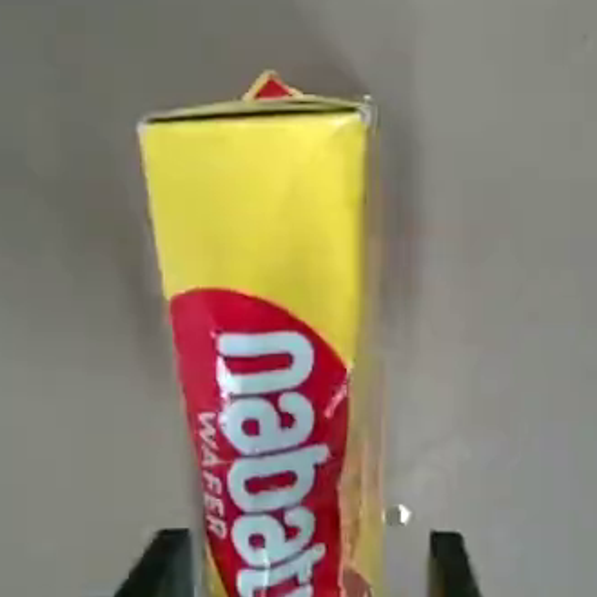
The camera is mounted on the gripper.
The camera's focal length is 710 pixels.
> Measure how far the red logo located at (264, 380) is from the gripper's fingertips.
5.9 cm
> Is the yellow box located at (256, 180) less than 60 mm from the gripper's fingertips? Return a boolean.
false
